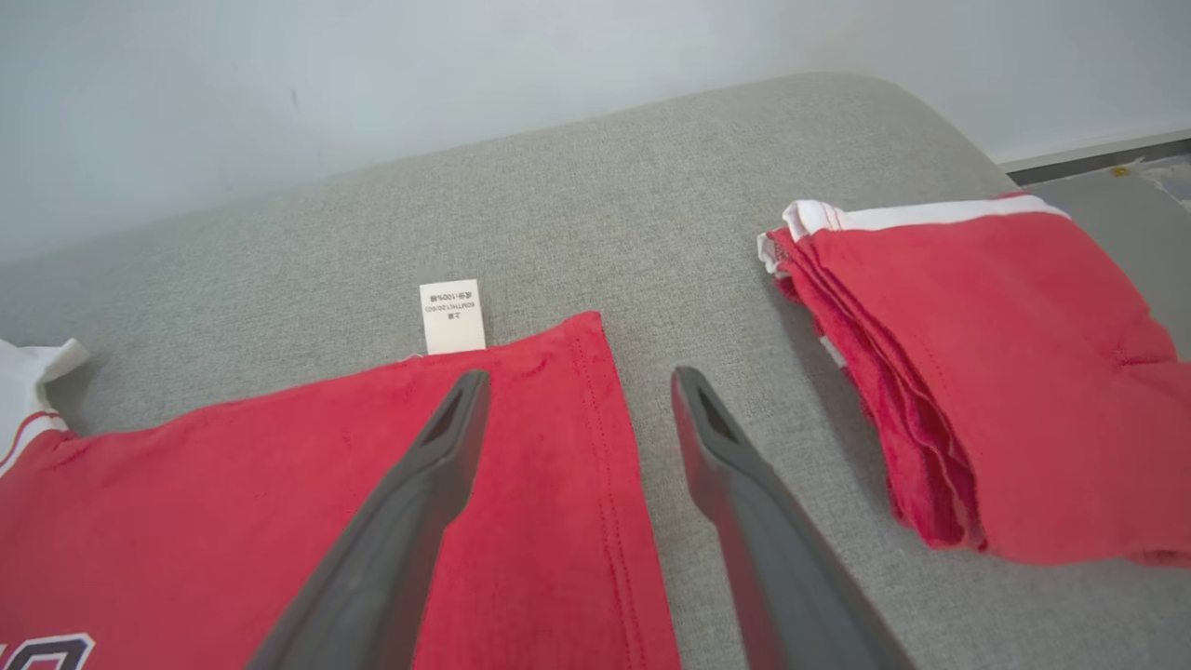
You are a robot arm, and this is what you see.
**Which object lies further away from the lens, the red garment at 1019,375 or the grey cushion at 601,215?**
The grey cushion

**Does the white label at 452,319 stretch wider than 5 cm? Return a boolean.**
False

